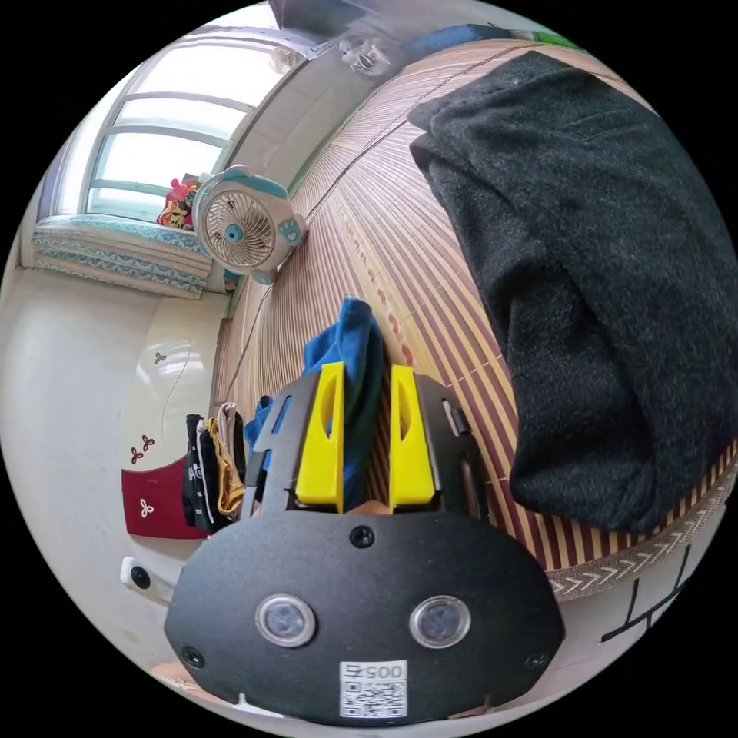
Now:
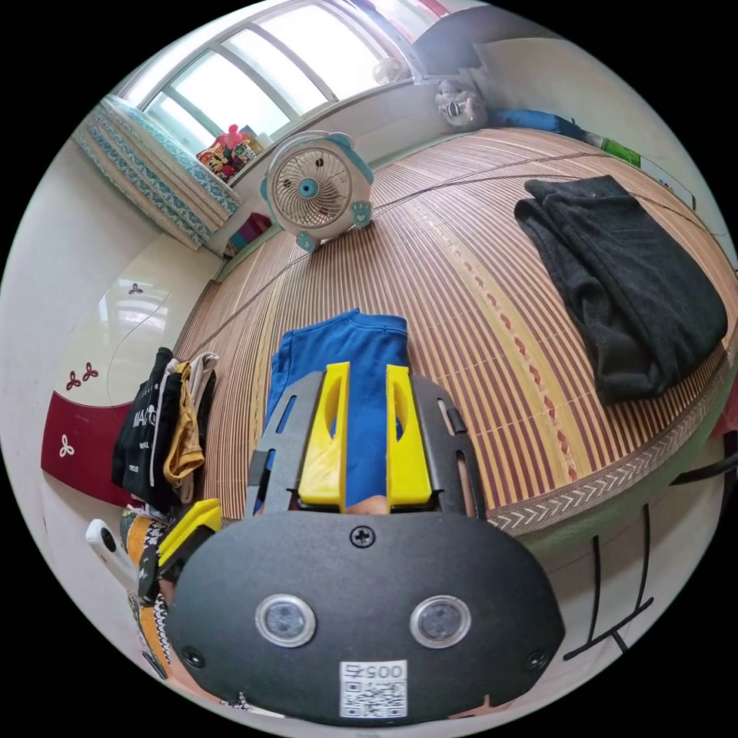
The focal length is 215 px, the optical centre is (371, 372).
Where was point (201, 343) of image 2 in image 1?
[230, 383]
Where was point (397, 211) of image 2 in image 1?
[323, 211]
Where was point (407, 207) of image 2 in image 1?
[330, 202]
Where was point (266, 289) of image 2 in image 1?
[253, 328]
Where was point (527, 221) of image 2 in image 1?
[429, 169]
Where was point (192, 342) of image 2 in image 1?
[224, 382]
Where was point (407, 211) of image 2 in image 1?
[329, 208]
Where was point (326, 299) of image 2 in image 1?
[281, 341]
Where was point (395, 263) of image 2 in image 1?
[318, 288]
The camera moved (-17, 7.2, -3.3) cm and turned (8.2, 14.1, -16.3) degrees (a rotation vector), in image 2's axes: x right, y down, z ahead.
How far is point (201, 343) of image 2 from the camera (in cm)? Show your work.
In image 1: (230, 383)
Lens distortion: too large to triangulate
Estimated depth ≈ 78.4 cm
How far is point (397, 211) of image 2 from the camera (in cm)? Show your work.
In image 1: (323, 211)
Lens distortion: too large to triangulate
Estimated depth ≈ 43.7 cm
